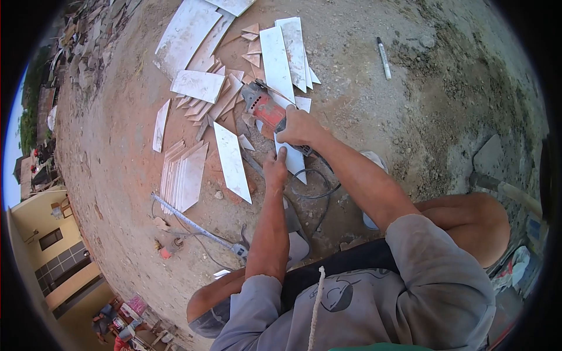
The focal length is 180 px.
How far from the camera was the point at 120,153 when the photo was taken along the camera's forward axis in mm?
812

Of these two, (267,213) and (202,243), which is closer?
(267,213)

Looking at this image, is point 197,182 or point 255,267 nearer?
point 255,267

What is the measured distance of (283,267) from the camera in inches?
13.56

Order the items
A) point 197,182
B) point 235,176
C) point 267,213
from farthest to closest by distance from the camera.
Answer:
point 197,182
point 235,176
point 267,213

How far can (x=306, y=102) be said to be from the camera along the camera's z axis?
488 millimetres

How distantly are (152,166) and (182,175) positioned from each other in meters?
0.302

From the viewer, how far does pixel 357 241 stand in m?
0.540

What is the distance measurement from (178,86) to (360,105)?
0.638m

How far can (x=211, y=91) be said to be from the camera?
1.532 ft

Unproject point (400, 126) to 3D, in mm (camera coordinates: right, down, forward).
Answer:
(356, -158, 434)

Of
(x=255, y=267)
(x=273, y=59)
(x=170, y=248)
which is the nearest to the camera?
(x=255, y=267)

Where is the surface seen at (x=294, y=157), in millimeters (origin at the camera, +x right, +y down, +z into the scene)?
(36, -60, 491)

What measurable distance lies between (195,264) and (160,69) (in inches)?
38.78

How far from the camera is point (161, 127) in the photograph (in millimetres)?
660

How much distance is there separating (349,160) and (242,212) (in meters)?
0.454

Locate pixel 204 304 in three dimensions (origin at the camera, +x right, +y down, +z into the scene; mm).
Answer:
(-167, 275, 299)

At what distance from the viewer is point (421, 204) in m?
0.314

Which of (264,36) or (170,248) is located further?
(170,248)

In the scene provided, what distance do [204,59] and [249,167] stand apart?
1.472ft

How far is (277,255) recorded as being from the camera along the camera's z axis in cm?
34.7

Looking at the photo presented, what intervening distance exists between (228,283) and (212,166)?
376mm

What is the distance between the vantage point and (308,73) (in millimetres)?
448
